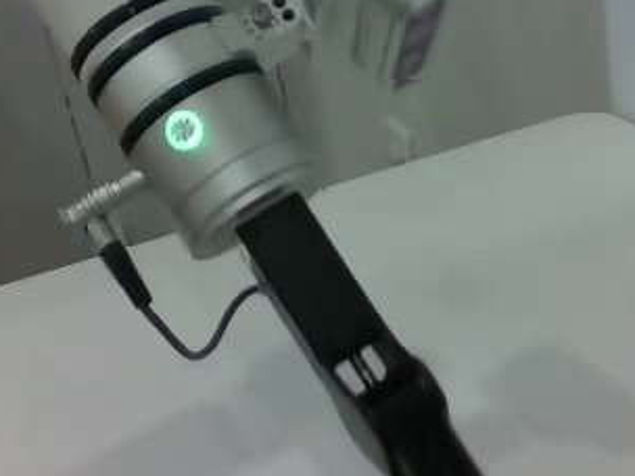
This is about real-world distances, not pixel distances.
Prompt: How far apart, point to point, are the point at (67, 138) and the point at (30, 251)? Roughly is fine.
Response: Just about 22 centimetres.

Prompt: Find the distance between the point at (533, 184) and the camera. Roughly is fine.
Response: I'd estimate 82 centimetres.

Prompt: Is it the point at (441, 339) or the point at (67, 138) that's closer to the camera?
Response: The point at (441, 339) sits closer.

Prompt: Estimate how far from the lens the point at (30, 251) is. Roughly is fine.
Response: 216 centimetres or so.

Prompt: How much distance separates the camera from the point at (431, 437)? Roughly is fine.
Response: The point at (431, 437) sits about 41 centimetres away.

Prompt: Depth estimate for the point at (9, 147), please. Roughly is fine.
Response: Looks like 205 centimetres.

Prompt: What is the depth value of the point at (226, 161)? Roughly is fine.
Response: That's 42 centimetres.

